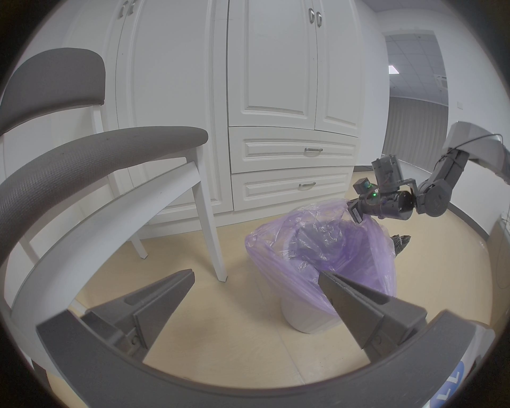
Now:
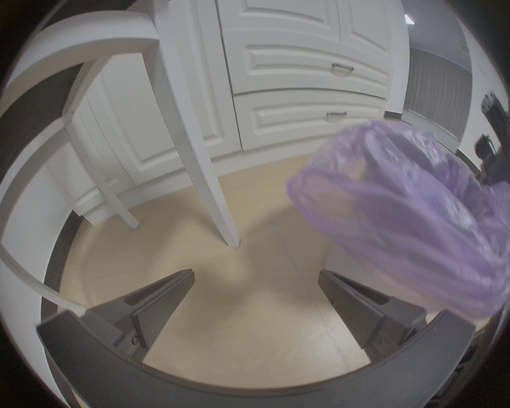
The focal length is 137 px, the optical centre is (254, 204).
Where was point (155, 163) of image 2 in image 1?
[168, 211]
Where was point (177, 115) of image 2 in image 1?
[205, 214]
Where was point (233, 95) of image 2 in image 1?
[231, 174]
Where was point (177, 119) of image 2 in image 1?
[205, 216]
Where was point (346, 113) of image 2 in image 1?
[315, 183]
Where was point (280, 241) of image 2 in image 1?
[253, 279]
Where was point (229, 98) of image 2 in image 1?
[228, 175]
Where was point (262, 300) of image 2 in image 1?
[238, 316]
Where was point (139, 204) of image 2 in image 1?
[146, 238]
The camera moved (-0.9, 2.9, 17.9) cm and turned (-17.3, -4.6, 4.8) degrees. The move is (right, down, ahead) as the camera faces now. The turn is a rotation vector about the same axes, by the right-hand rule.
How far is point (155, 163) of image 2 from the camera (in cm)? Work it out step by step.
In image 1: (168, 211)
Lens distortion: too large to triangulate
Estimated depth ~ 37.7 cm
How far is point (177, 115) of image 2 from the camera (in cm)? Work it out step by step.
In image 1: (205, 214)
Lens distortion: too large to triangulate
Estimated depth ~ 10.8 cm
